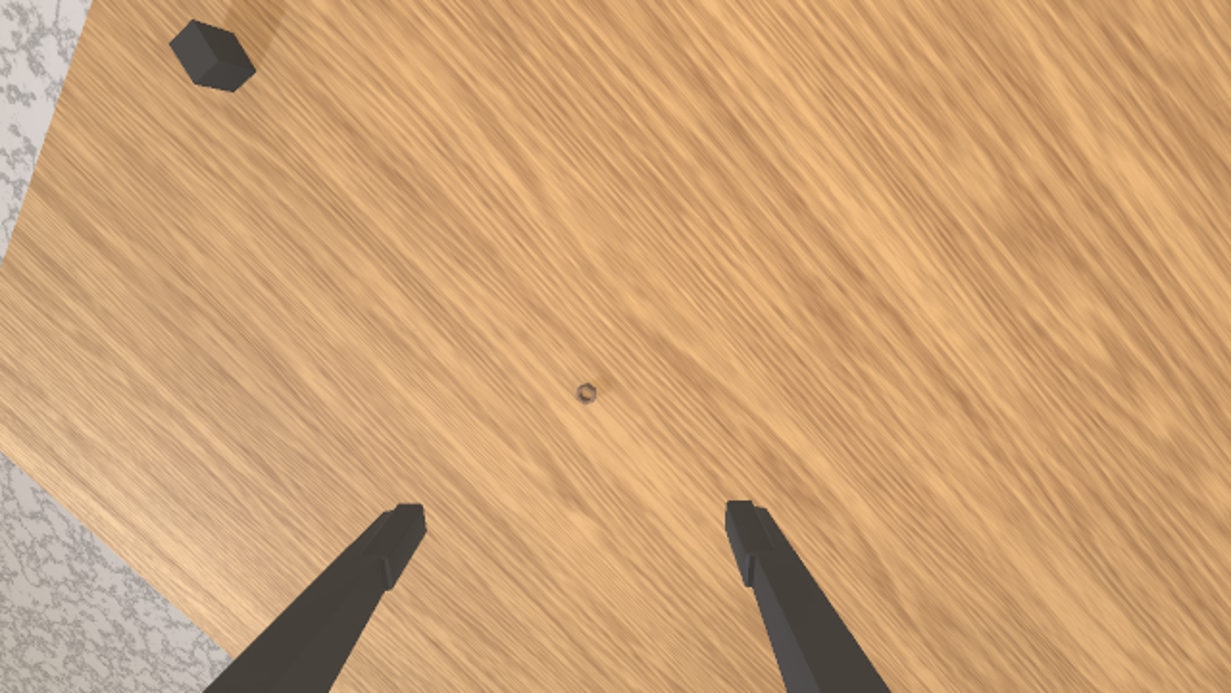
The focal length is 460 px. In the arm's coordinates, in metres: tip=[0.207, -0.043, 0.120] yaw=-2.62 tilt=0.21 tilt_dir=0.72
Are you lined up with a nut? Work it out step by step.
Nut: pixel (585, 387)
Spot straight below the gripper: (653, 340)
Gap right in the image ≈ -0.034 m
Gap up in the image ≈ -0.027 m
Image right, in the arm's axes = (cos(yaw), sin(yaw)) = (cos(-2.62), sin(-2.62)) = (-0.867, -0.498)
Image up, in the arm's axes = (-sin(yaw), cos(yaw)) = (0.498, -0.867)
Move = gap right × image right + gap up × image up = -0.034 × (-0.867, -0.498) + (-0.027) × (0.498, -0.867) = (0.016, 0.040) m
Target = tip + move = (0.207, -0.043) + (0.016, 0.040) = (0.223, -0.003) m
Length of the move = √(0.016² + 0.040²) = 0.043 m
Lined up (within 0.02 m)? 0.043 ≥ 0.02, so no
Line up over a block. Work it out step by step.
Block: pixel (212, 56)
Spot straight below the gripper: (653, 340)
Gap right in the image ≈ -0.203 m
Gap up in the image ≈ 0.132 m
Image right, in the arm's axes = (cos(yaw), sin(yaw)) = (cos(-2.62), sin(-2.62)) = (-0.867, -0.498)
Image up, in the arm's axes = (-sin(yaw), cos(yaw)) = (0.498, -0.867)
Move = gap right × image right + gap up × image up = -0.203 × (-0.867, -0.498) + 0.132 × (0.498, -0.867) = (0.242, -0.013) m
Target = tip + move = (0.207, -0.043) + (0.242, -0.013) = (0.449, -0.056) m
Length of the move = √(0.242² + (-0.013)²) = 0.242 m
Lined up to begin with (within 0.02 m)? 0.242 ≥ 0.02, so no
